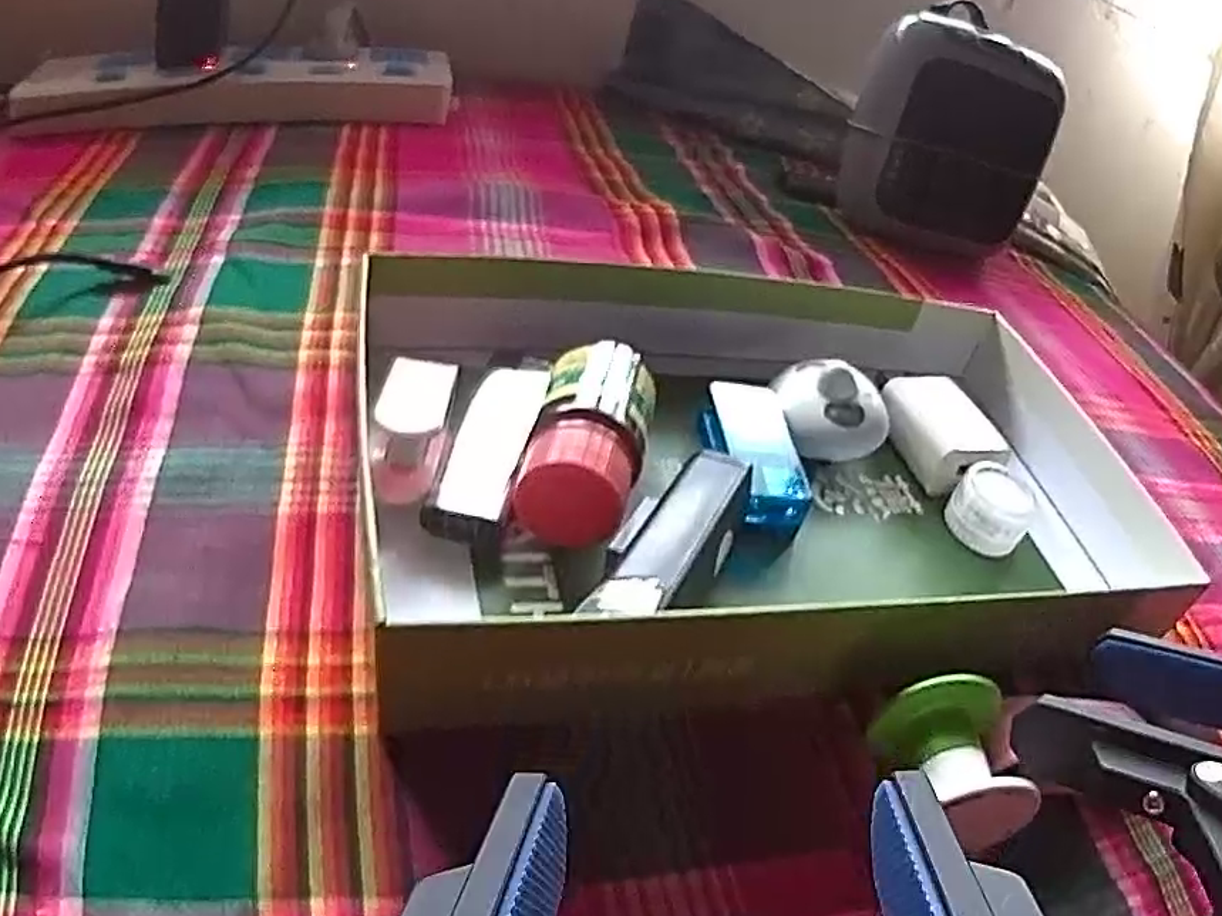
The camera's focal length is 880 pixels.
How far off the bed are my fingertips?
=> Roughly 4.8 cm.
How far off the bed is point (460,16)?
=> Roughly 4.0 cm.
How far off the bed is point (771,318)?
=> Roughly 2.3 cm.
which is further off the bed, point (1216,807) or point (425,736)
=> Point (1216,807).
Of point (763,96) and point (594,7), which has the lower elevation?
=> Point (763,96).
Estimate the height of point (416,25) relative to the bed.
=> Roughly 3.2 cm.
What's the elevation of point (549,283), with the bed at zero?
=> Roughly 2.8 cm.
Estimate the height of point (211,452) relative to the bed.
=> Roughly 0.0 cm.
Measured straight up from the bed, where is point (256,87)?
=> Roughly 1.8 cm.
